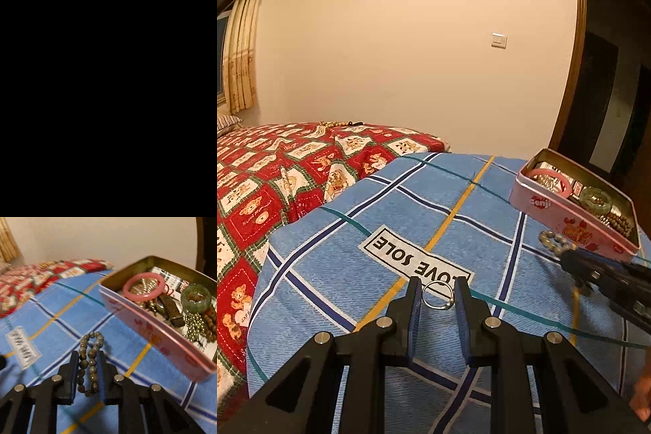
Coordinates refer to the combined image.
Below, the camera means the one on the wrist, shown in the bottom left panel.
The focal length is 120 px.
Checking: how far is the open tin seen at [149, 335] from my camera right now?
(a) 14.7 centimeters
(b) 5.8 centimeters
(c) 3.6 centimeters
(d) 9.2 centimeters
(a)
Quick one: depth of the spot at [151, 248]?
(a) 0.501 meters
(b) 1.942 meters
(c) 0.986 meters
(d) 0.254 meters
(c)
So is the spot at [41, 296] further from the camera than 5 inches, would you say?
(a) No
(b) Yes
(b)
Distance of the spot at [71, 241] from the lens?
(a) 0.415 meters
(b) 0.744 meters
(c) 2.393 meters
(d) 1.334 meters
(d)
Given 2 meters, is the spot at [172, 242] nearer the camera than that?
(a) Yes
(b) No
(a)
